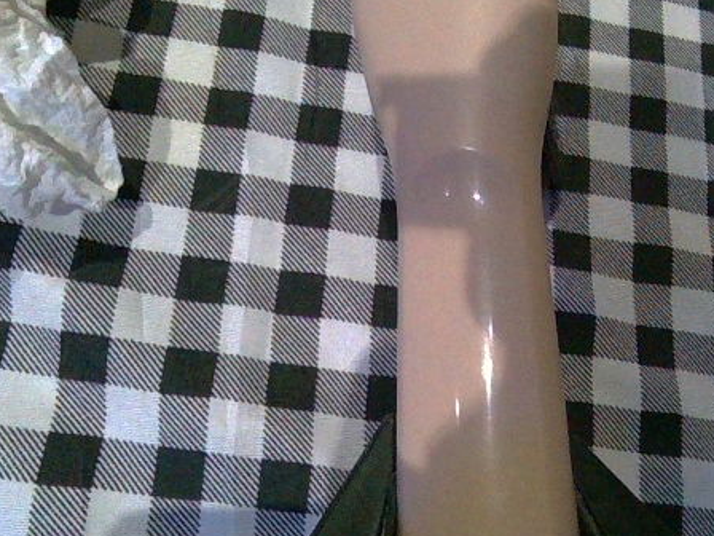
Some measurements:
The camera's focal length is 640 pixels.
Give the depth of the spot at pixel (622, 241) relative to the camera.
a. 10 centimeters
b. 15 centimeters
b
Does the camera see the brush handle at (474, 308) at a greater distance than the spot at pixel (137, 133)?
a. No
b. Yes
a
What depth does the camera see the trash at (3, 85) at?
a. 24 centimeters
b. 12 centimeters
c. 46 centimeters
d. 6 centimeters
b
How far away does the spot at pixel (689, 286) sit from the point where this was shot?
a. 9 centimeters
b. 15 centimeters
b
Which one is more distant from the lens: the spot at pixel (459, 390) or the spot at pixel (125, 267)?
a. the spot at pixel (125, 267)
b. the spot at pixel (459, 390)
a
